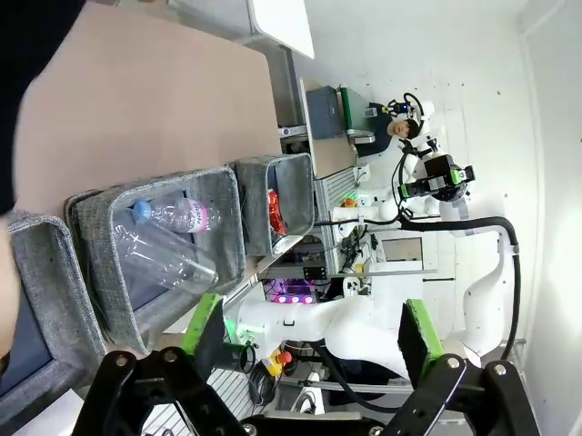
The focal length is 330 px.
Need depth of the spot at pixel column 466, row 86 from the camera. 2.509 meters
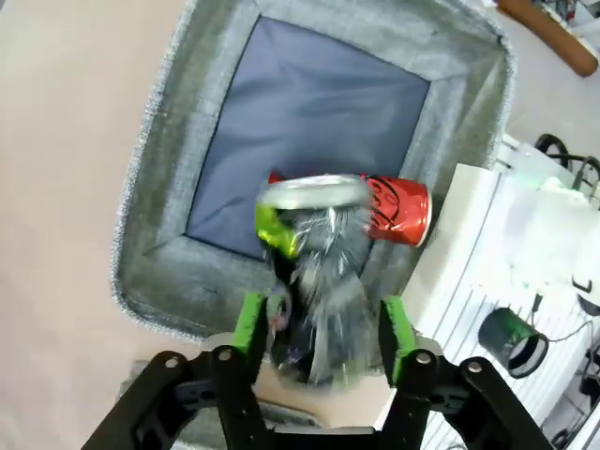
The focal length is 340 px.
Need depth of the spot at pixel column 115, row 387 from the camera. 0.328 meters
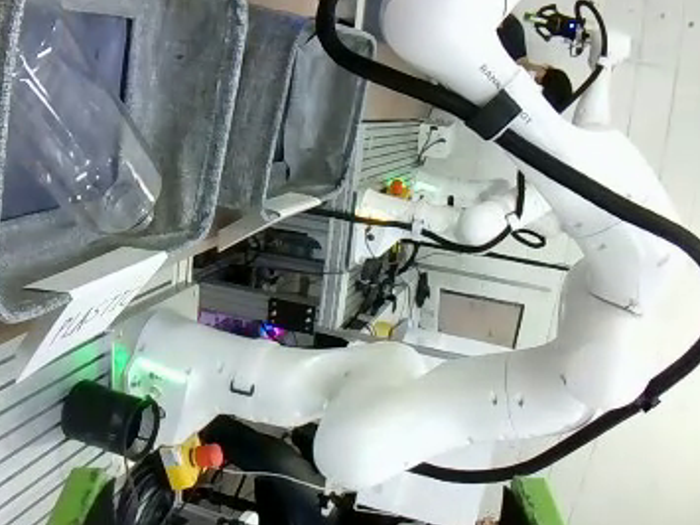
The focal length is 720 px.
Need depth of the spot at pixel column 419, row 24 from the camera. 0.559 meters
